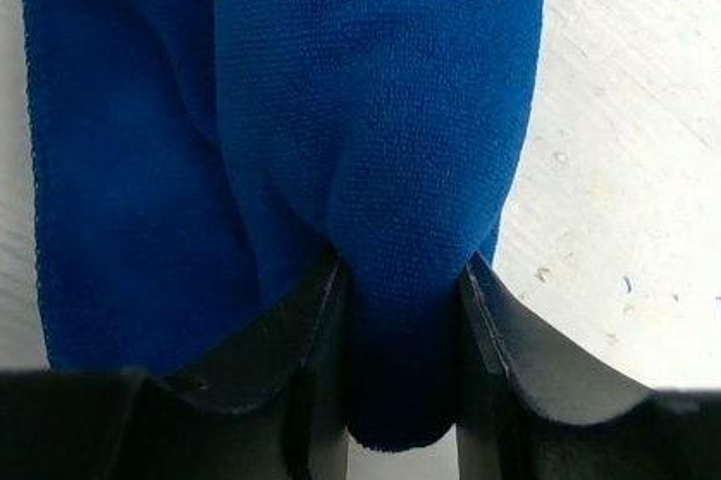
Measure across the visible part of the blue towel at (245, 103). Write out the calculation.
Actual size ~ 11.0 cm
Edge pixels: (30, 103), (529, 103)
Apparent size = 529 - 30 = 499 px
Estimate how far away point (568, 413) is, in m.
0.062
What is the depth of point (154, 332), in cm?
15.2
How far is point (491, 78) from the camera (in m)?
0.124
